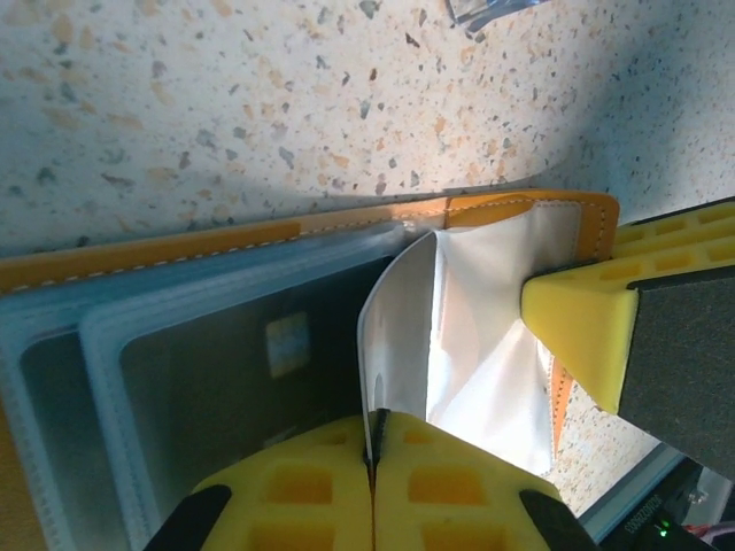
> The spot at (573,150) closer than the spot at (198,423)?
no
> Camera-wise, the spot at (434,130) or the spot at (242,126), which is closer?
the spot at (242,126)
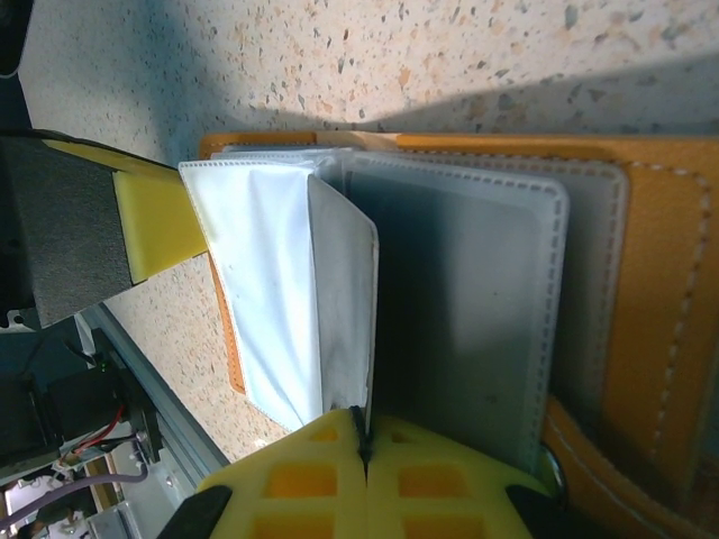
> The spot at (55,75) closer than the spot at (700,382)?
no
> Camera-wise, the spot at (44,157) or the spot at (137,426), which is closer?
the spot at (44,157)
